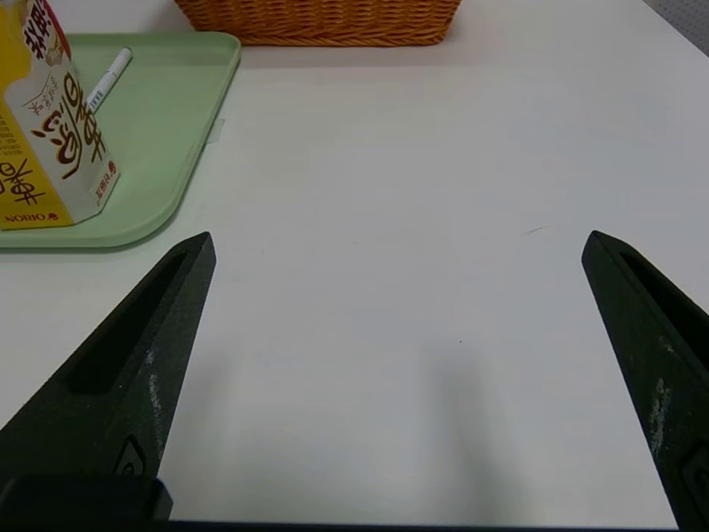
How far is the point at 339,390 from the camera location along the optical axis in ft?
0.64

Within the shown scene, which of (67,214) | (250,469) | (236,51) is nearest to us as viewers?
(250,469)

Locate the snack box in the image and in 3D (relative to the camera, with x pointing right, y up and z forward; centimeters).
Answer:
(2, 109), at (-15.5, 6.9, 21.3)

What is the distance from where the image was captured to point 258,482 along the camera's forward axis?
168 mm

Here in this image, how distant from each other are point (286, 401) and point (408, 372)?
51mm

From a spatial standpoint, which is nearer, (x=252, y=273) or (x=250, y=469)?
(x=250, y=469)

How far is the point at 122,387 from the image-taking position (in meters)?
0.08

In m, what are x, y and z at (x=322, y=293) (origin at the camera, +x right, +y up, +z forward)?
(-0.015, -0.013, 0.231)

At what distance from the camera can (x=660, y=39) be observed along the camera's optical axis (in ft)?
1.49

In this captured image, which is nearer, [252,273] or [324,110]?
[252,273]

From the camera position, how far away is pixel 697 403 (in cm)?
7.9

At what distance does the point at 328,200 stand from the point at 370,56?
0.21 metres

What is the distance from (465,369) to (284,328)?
80mm

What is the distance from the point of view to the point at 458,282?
0.24m

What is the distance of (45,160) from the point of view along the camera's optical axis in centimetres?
23.5

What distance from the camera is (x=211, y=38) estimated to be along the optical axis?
0.43 m

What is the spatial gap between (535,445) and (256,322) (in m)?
0.12

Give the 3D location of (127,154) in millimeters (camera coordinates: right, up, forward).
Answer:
(-149, 73, 318)
